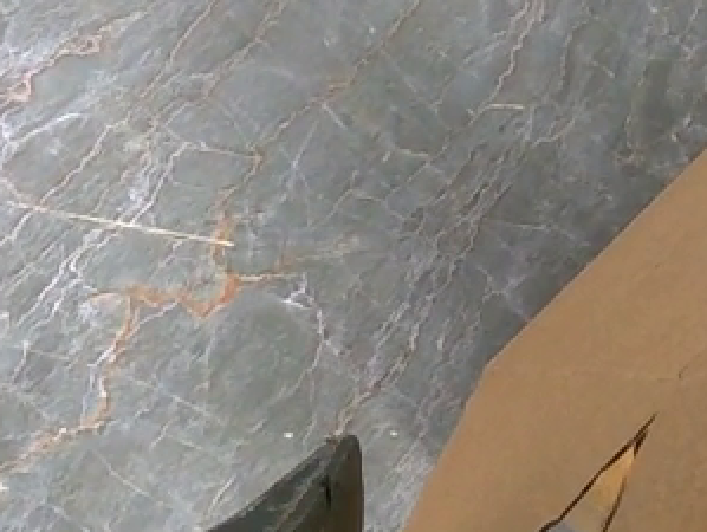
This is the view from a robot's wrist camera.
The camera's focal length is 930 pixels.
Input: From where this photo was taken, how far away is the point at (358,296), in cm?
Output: Estimated at 27.2 centimetres.
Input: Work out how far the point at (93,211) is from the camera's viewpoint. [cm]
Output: Roughly 28.0 centimetres from the viewpoint.
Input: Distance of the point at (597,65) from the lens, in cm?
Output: The depth is 29.0 centimetres.
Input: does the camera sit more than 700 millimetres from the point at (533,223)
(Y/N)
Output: N
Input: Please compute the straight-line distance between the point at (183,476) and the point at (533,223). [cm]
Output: Around 12.4 centimetres, point to point.
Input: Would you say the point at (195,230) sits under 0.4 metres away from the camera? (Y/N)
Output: Y
